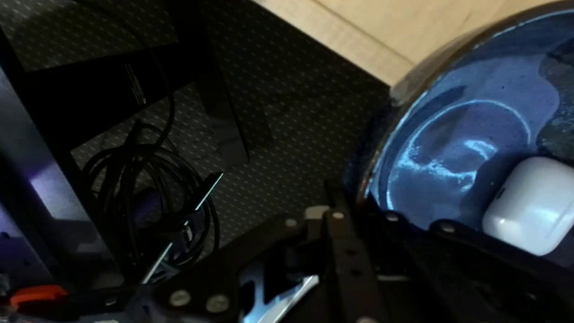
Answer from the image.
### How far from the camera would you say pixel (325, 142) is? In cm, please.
101.2 centimeters

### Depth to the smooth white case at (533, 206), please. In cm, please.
18.5 centimeters

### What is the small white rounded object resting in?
A glossy blue bowl-like dish.

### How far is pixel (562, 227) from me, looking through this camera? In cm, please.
18.6 centimeters

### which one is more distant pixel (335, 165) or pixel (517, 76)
pixel (335, 165)

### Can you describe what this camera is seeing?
The view looks down past dark mechanical gripper parts at a glossy blue dish with a smooth white object inside it. A pale wooden surface shows near the top, and on the left a bundle of black cable lies by dark frame-like parts. Behind it all is a dark, patterned surface.

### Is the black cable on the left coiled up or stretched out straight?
Mostly coiled up in loops.

